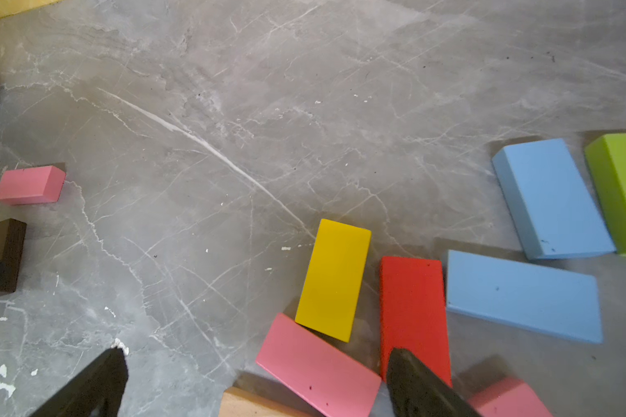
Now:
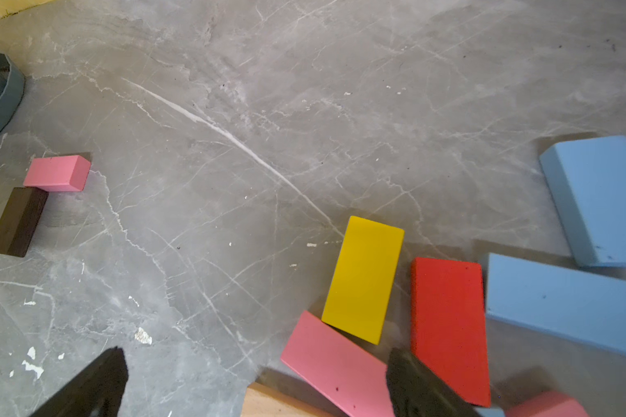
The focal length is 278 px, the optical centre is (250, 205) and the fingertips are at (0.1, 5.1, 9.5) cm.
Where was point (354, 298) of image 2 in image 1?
[326, 298]
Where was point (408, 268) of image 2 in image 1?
[376, 267]
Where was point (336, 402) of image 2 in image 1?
[310, 401]
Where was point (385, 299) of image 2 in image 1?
[354, 298]
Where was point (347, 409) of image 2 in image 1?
[320, 407]
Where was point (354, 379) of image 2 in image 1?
[326, 377]
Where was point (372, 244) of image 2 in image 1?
[342, 245]
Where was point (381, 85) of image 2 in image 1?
[349, 94]
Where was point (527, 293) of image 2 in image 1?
[483, 286]
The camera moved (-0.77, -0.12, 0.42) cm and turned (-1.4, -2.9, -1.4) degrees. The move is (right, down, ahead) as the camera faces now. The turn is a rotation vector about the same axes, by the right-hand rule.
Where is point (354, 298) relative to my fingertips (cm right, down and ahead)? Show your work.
Same point in image 1: (326, 298)
Lens distortion: small
Corrected for the turn = (326, 298) rotated by (1.4, 2.9, 1.4) degrees = (338, 294)
Disparity in x = 338 − 354 = -16 px
Pixels from centre = 338 − 250 = 88 px
Depth = (focal length × move right − pixels from centre × move ahead) / disparity = (278 × (-0.77) − 88 × 0.42) / (-16) = (-214.06 − 36.96) / (-16) = -251.02 / (-16) = 15.7 cm
Right of the camera ≈ 5.9 cm
Down from the camera ≈ 4.9 cm
Offset = (right, down, depth) − fingertips = (5.9, 4.9, 15.7) − (0.1, 5.1, 9.5) = (5.8, -0.2, 6.2) cm
Between the fingers? no
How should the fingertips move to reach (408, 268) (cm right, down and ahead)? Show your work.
Same point in image 1: (376, 267)
Lens distortion: small
Corrected for the turn = (376, 267) rotated by (1.4, 2.9, 1.4) degrees = (391, 265)
Disparity in x = 391 − 408 = -17 px
Pixels from centre = 391 − 250 = 141 px
Depth = (focal length × move right − pixels from centre × move ahead) / disparity = (278 × (-0.77) − 141 × 0.42) / (-17) = (-214.06 − 59.22) / (-17) = -273.28 / (-17) = 16.1 cm
Right of the camera ≈ 9.2 cm
Down from the camera ≈ 3.4 cm
Offset = (right, down, depth) − fingertips = (9.2, 3.4, 16.1) − (0.1, 5.1, 9.5) = (9.1, -1.7, 6.6) cm
Between the fingers? no
